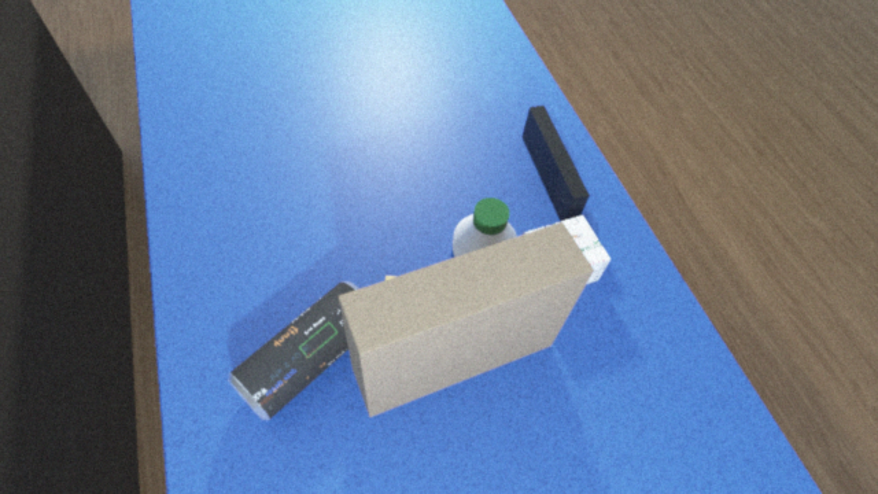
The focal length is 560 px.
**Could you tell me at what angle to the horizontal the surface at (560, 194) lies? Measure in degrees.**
90

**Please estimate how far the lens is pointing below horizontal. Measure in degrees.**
57

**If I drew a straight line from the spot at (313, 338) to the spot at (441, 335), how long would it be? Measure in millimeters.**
134

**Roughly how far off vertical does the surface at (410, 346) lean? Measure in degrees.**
0

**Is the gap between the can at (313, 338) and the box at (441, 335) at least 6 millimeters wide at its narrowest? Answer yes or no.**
Yes.

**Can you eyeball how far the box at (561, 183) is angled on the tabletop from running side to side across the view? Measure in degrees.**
75

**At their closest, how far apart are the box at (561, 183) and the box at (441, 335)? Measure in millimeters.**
111

